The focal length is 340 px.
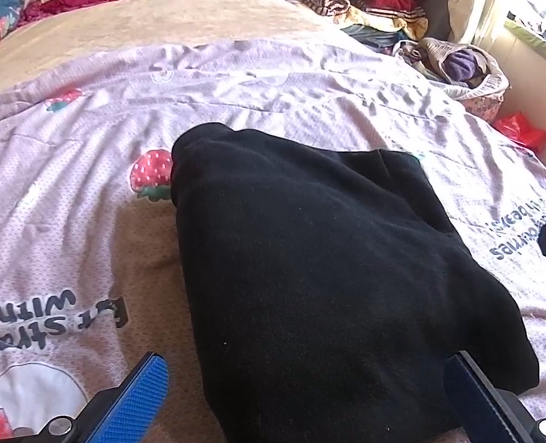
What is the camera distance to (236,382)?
132 mm

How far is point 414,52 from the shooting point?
1328 millimetres

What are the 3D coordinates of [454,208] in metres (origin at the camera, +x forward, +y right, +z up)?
(0.326, 0.192, 0.018)

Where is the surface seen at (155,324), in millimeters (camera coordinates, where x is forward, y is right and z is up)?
(200, -76, -63)

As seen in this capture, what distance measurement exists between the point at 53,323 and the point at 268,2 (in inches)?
48.58

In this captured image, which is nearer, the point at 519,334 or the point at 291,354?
the point at 291,354

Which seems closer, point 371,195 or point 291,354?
point 291,354

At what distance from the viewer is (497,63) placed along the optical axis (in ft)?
4.01

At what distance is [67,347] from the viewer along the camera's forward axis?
0.18 metres

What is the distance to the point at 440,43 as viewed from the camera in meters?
1.35

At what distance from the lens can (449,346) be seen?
16.4 centimetres

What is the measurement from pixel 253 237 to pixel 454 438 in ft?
0.57

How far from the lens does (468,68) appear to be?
121.5 cm

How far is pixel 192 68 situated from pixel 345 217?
411mm

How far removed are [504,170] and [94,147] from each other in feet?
1.72

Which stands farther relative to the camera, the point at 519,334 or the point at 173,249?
the point at 173,249

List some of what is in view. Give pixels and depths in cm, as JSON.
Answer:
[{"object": "black garment", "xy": [326, 298], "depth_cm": 15.8}]

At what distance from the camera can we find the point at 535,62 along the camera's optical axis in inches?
45.95
